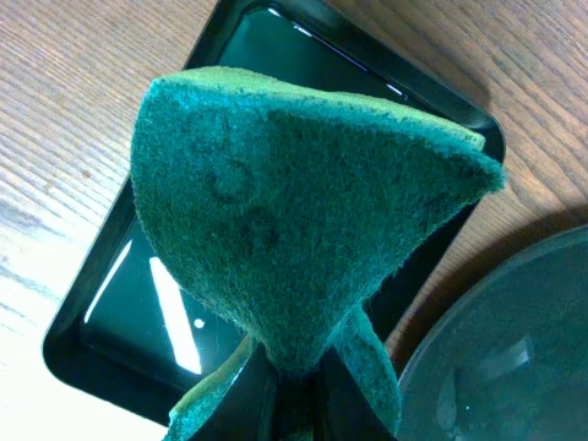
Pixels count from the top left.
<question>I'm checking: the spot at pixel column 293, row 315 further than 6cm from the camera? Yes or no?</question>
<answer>Yes</answer>
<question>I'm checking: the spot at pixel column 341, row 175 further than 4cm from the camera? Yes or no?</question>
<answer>Yes</answer>
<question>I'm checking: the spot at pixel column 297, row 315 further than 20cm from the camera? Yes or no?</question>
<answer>No</answer>
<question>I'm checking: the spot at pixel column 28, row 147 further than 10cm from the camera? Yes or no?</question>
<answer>Yes</answer>
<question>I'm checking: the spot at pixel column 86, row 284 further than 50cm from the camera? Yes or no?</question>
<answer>No</answer>
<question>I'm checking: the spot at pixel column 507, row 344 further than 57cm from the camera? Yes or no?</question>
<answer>No</answer>
